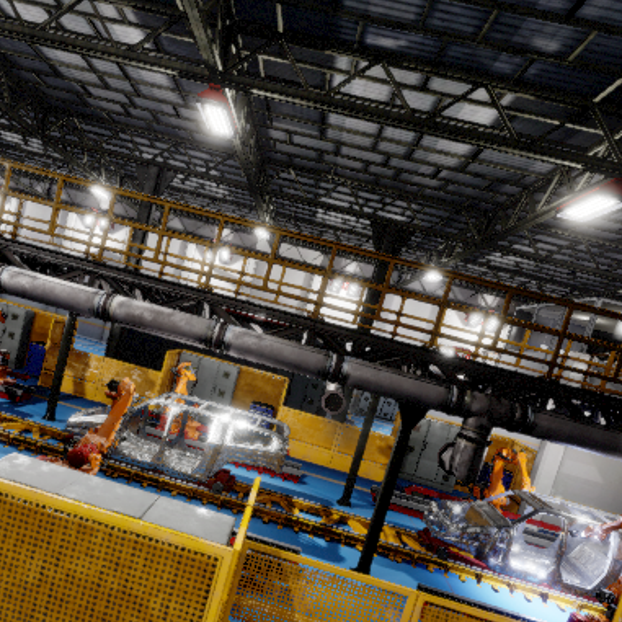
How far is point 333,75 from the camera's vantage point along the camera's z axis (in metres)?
11.7

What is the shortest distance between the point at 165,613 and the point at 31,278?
6752mm

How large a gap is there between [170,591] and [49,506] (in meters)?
1.15

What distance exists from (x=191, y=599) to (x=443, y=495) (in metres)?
12.0

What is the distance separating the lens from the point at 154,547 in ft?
12.1

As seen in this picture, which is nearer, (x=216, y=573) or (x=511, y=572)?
(x=216, y=573)

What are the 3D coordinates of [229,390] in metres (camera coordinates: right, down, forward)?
(-2.90, 2.84, 17.73)

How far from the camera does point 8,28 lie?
10277mm

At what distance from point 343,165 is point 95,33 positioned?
7829 millimetres

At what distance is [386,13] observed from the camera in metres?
9.33

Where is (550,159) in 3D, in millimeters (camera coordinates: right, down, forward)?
(4169, -2594, 10348)

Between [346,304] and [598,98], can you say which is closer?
[598,98]

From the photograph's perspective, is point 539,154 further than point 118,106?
No

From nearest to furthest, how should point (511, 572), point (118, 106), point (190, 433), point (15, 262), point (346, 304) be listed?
point (15, 262), point (511, 572), point (190, 433), point (118, 106), point (346, 304)

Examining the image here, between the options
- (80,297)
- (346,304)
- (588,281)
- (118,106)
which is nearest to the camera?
(80,297)

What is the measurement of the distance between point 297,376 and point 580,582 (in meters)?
13.3

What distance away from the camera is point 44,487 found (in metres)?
3.74

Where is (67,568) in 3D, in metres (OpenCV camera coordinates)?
(-1.90, 2.01, 3.65)

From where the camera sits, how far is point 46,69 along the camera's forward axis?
48.7 feet

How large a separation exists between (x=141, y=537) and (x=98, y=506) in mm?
443

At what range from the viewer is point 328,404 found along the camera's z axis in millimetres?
12816

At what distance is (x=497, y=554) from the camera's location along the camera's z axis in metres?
10.1

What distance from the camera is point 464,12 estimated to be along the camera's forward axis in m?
8.91
